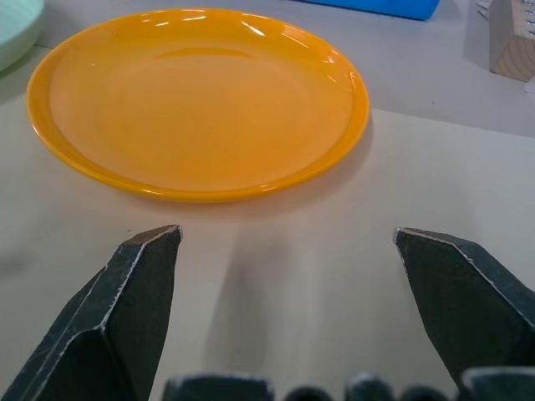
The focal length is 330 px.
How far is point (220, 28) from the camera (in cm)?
25.9
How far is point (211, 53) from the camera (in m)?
0.25
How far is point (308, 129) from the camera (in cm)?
20.0
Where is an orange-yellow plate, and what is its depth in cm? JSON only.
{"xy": [201, 99], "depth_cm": 21.2}
